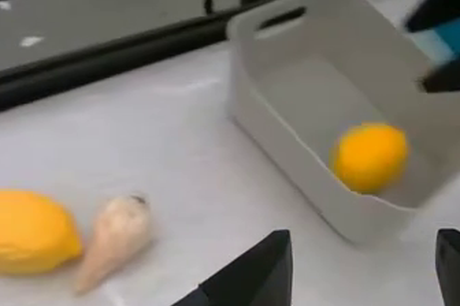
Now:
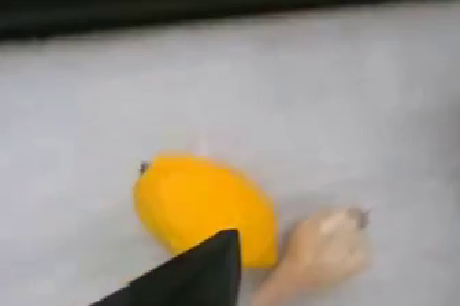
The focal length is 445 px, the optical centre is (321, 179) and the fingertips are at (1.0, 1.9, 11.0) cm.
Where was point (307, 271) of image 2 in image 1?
[106, 245]
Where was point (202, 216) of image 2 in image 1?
[0, 222]
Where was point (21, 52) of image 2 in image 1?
out of view
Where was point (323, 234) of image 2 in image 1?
[109, 213]
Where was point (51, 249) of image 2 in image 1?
out of view
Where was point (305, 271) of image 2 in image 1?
[105, 246]
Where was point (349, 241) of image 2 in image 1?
[128, 211]
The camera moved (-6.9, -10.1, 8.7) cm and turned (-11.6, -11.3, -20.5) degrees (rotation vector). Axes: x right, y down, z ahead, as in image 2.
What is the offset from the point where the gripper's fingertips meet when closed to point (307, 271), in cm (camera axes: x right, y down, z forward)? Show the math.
In image 1: (106, 245)
Lens distortion: small
With the camera's turn undone = (106, 245) rotated by (11.6, 11.3, 20.5) degrees = (210, 95)
Parallax in y = 95 − 271 = -176 px
Pixels from centre = 95 − 179 = -84 px
Depth = (focal length × move down − pixels from centre × move ahead) ÷ parallax = (445 × (-10.1) − (-84) × 8.7) ÷ (-176) = (-4494.5 − (-730.8)) ÷ (-176) = -3763.7 ÷ (-176) = 21.4 cm
Right of the camera = (x − centre x) × depth ÷ focal length = (307 − 321) × 21.4 ÷ 445 = -0.7 cm
Down from the camera = (y − centre y) × depth ÷ focal length = (271 − 179) × 21.4 ÷ 445 = 4.4 cm
Offset = (right, down, depth) − fingertips = (-0.7, 4.4, 21.4) − (1.0, 1.9, 11.0) = (-1.7, 2.5, 10.4) cm
Is that point where the fingertips would close? no
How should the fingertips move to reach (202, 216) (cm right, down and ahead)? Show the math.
In image 1: (0, 222)
Lens distortion: small
With the camera's turn undone = (0, 222) rotated by (11.6, 11.3, 20.5) degrees = (131, 43)
Parallax in y = 43 − 216 = -173 px
Pixels from centre = 43 − 179 = -136 px
Depth = (focal length × move down − pixels from centre × move ahead) ÷ parallax = (445 × (-10.1) − (-136) × 8.7) ÷ (-173) = (-4494.5 − (-1183.2)) ÷ (-173) = -3311.3 ÷ (-173) = 19.1 cm
Right of the camera = (x − centre x) × depth ÷ focal length = (202 − 321) × 19.1 ÷ 445 = -5.1 cm
Down from the camera = (y − centre y) × depth ÷ focal length = (216 − 179) × 19.1 ÷ 445 = 1.6 cm
Offset = (right, down, depth) − fingertips = (-5.1, 1.6, 19.1) − (1.0, 1.9, 11.0) = (-6.1, -0.3, 8.1) cm
Is that point where the fingertips would close? no
